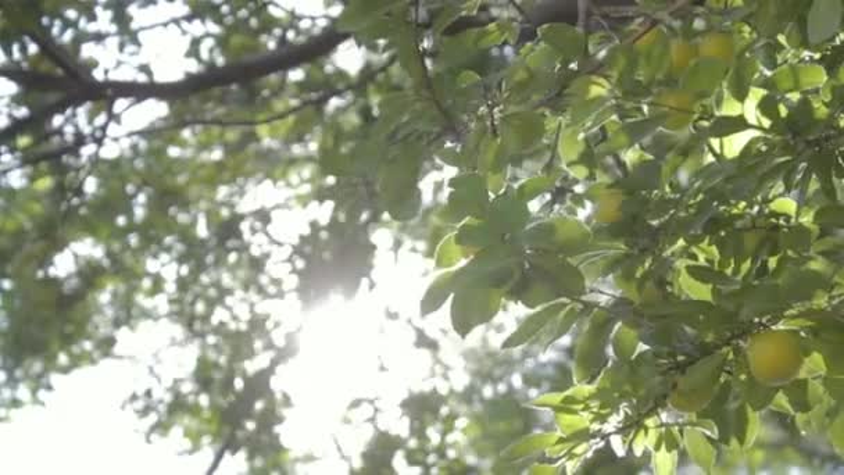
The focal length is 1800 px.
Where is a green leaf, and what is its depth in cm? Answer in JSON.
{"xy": [592, 347], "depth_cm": 107.5}
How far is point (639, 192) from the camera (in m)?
1.06
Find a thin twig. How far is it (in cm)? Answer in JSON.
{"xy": [275, 115], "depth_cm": 187.8}
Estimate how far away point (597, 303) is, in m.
1.03
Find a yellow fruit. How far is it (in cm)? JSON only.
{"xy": [775, 357], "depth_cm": 98.8}
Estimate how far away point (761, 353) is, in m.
0.99
